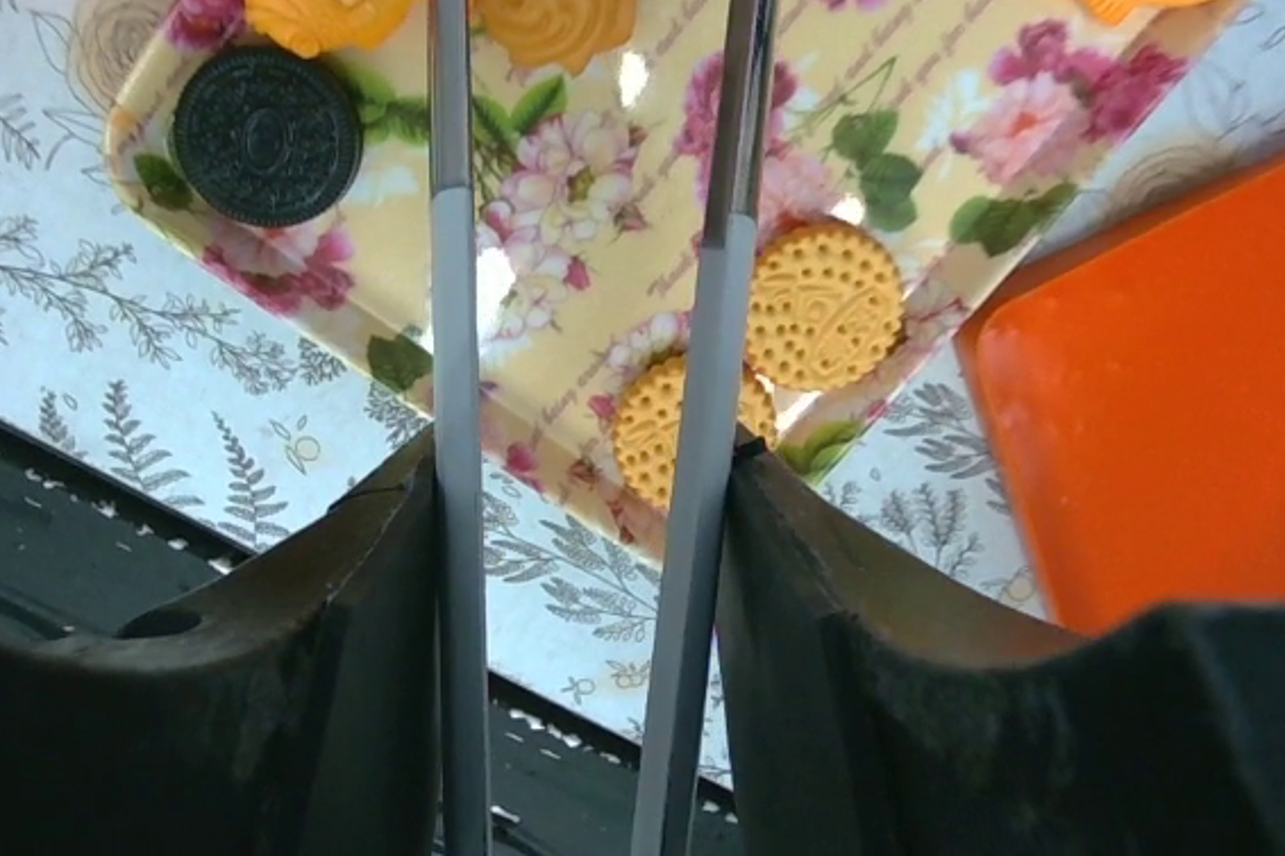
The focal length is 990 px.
right or left: where does the black cookie near column 266, row 135 have to go to get to the flowered tray near column 961, row 94?
A. left B. right

B.

Which horizontal direction in the frame leads the golden cookie near column 827, row 282 to the black cookie near column 266, row 135?
A. right B. left

B.

If the black cookie near column 266, row 135 were slid to the golden cookie near column 827, row 282, which way would it move in the image, down or up?
A. down B. up

A.

Given a maximum jaw aperture of 10cm, is the black cookie near column 266, row 135 narrow enough to be grasped between the jaws?
A. No B. Yes

B.

In the image, going from the flowered tray near column 961, row 94 to the golden cookie near column 827, row 282, is the direction up or down?
A. down B. up

A.

